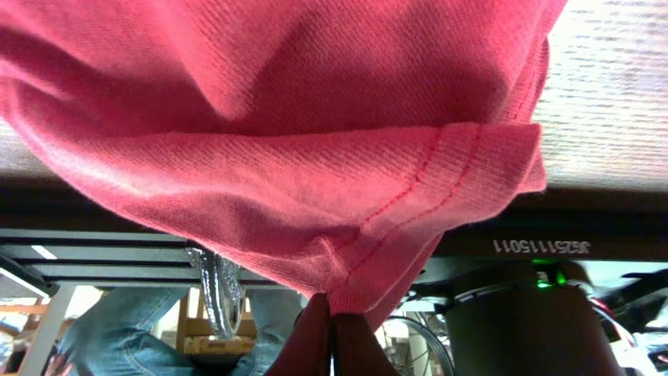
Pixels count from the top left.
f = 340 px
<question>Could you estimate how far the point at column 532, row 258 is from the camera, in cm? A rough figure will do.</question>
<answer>The depth is 14 cm.</answer>
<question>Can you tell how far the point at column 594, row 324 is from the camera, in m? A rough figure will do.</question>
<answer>Depth: 0.13 m.</answer>
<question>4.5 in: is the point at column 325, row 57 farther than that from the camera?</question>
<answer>No.</answer>
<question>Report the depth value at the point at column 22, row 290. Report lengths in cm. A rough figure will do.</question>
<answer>I'd estimate 16 cm.</answer>
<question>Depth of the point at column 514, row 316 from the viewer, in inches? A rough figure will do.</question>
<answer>Roughly 5 in.</answer>
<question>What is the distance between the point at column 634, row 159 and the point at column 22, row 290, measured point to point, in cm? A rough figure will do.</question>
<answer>approx 28 cm</answer>
